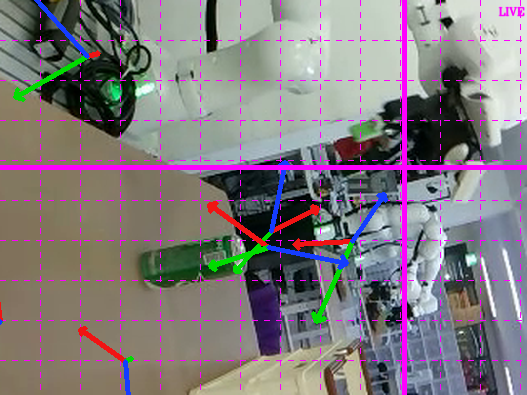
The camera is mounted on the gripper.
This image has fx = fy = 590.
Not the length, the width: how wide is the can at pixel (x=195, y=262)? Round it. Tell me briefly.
Looks like 5 centimeters.
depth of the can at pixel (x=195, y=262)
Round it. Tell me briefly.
Maybe 71 centimeters.
